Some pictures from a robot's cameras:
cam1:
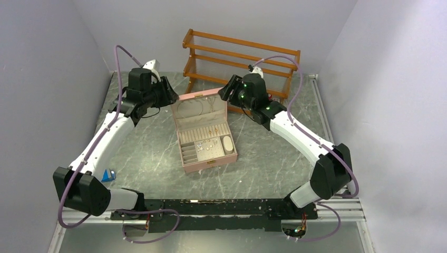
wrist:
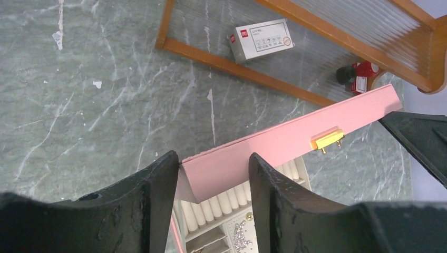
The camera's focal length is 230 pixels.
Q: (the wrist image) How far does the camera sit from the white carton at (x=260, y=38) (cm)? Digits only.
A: 39.4
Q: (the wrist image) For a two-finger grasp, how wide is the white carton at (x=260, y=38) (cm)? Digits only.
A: 5.5
